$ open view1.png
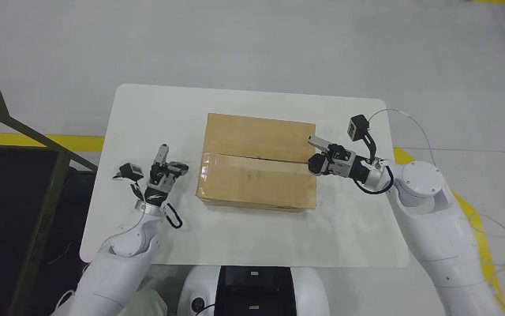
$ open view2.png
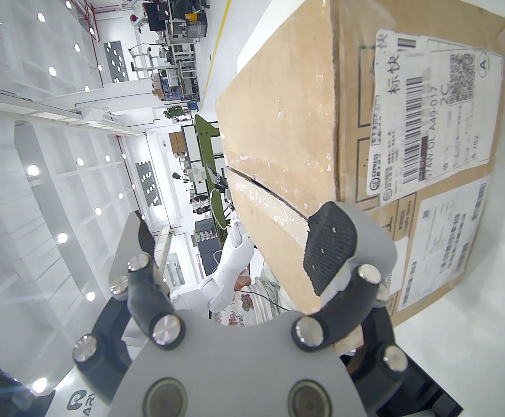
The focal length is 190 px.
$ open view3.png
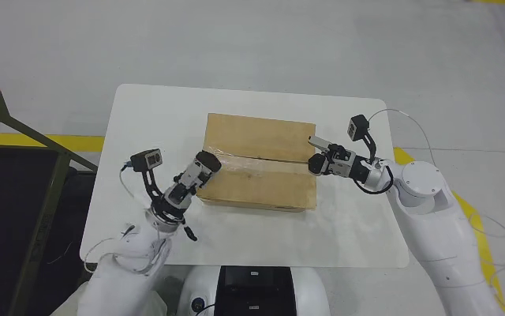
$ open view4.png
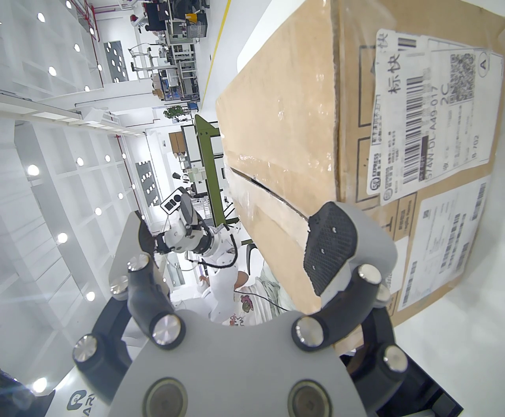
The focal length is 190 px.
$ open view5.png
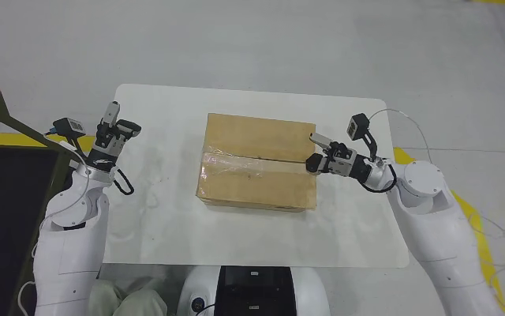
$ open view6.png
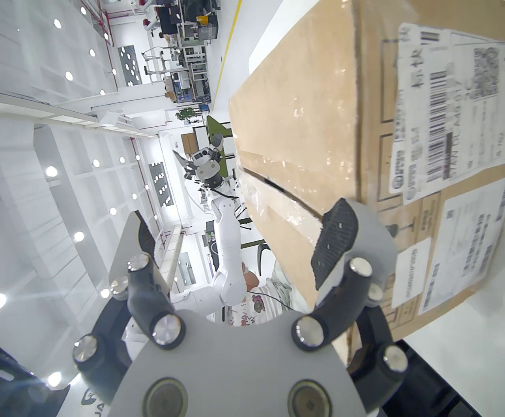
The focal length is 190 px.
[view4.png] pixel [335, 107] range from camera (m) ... 0.08
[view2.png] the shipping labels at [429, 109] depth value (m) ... 0.09
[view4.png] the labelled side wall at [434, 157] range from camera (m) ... 0.10
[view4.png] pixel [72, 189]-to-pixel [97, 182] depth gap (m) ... 0.91
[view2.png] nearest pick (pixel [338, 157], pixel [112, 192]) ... pixel [338, 157]
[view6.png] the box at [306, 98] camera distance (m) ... 0.11
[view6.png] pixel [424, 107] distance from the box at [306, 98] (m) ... 0.06
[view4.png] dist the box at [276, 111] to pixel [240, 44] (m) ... 2.74
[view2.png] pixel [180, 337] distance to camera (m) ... 0.05
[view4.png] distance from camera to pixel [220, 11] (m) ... 2.54
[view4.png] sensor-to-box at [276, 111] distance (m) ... 0.13
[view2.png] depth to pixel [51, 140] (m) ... 4.06
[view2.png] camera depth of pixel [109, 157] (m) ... 6.08
